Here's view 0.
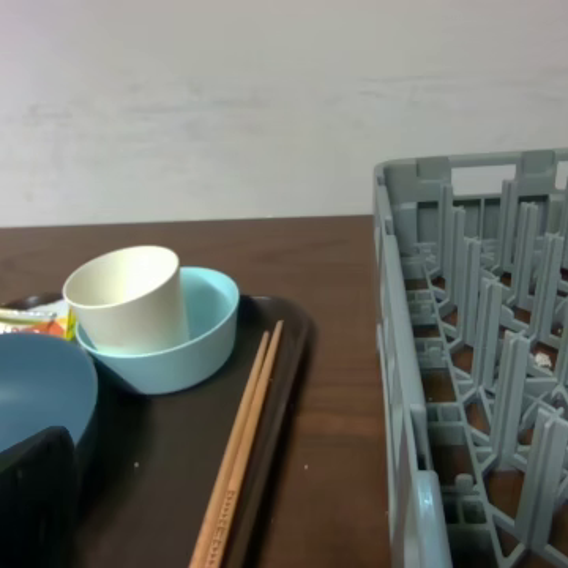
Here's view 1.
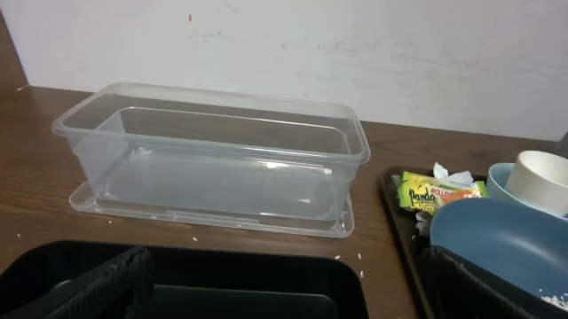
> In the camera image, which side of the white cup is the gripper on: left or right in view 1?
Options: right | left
left
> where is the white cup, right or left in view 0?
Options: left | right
left
